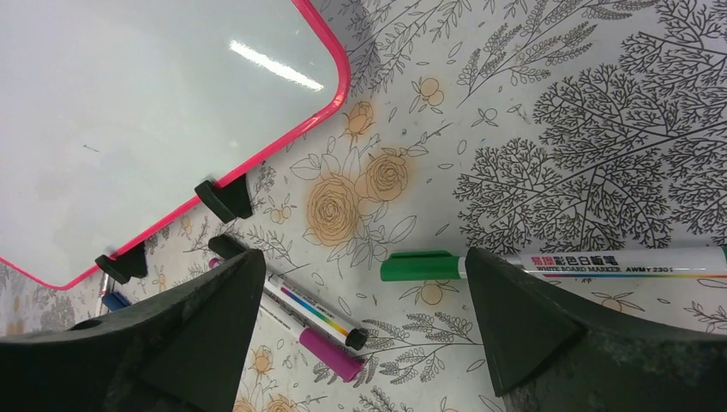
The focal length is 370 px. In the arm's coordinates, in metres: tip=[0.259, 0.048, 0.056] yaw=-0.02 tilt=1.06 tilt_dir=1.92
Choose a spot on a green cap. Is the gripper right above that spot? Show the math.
Green cap: pixel (430, 265)
Spot straight below the gripper: (417, 251)
Offset right in the image ≈ 0.009 m
Offset up in the image ≈ -0.006 m
Image right, in the arm's axes = (cos(yaw), sin(yaw)) = (cos(-0.02), sin(-0.02)) = (1.000, -0.020)
Image up, in the arm's axes = (-sin(yaw), cos(yaw)) = (0.020, 1.000)
Move = offset right × image right + offset up × image up = 0.009 × (1.000, -0.020) + (-0.006) × (0.020, 1.000) = (0.009, -0.006) m
Target = tip + move = (0.259, 0.048) + (0.009, -0.006) = (0.268, 0.042) m
Distance to move = √(0.009² + (-0.006)²) = 0.011 m
Lined up (within 0.02 m)? 0.011 < 0.02, so yes
